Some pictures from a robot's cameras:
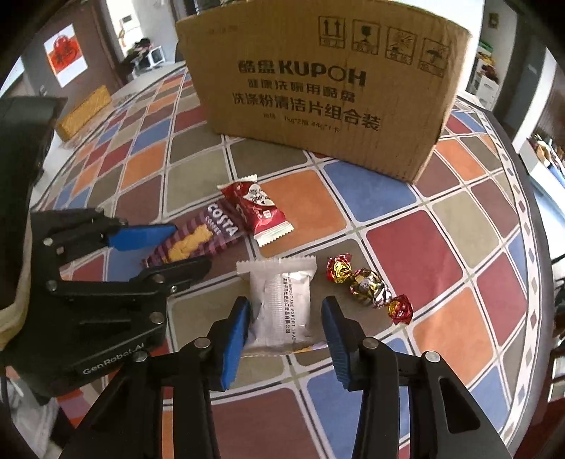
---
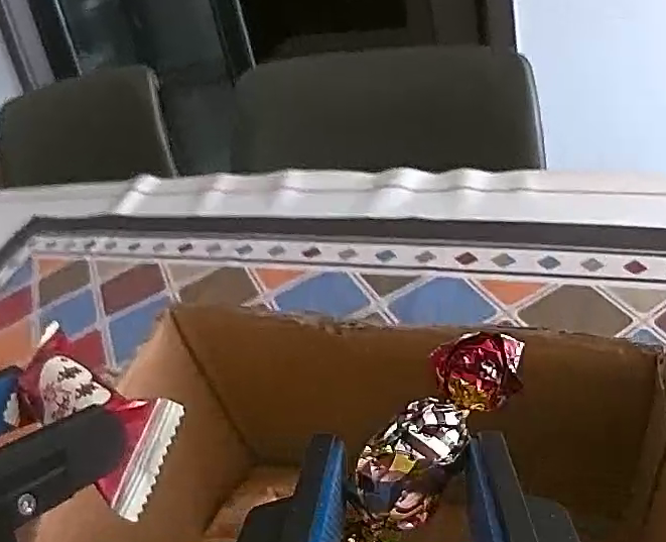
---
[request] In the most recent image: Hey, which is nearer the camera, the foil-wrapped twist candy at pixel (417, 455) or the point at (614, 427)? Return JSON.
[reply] {"value": "foil-wrapped twist candy at pixel (417, 455)"}
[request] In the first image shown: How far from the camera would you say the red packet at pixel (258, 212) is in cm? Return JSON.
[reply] {"value_cm": 14.4}
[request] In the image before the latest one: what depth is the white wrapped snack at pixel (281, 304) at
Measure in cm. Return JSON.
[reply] {"value_cm": 11.0}
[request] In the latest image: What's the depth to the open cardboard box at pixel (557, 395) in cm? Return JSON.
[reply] {"value_cm": 24.4}
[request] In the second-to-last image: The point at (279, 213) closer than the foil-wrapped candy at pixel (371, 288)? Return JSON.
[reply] {"value": false}
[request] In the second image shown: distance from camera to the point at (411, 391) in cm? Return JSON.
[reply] {"value_cm": 27.3}
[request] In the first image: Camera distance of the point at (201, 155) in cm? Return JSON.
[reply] {"value_cm": 21.3}
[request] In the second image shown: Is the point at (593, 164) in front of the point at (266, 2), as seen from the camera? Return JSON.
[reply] {"value": true}
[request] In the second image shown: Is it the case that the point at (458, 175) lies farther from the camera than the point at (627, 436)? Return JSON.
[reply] {"value": true}
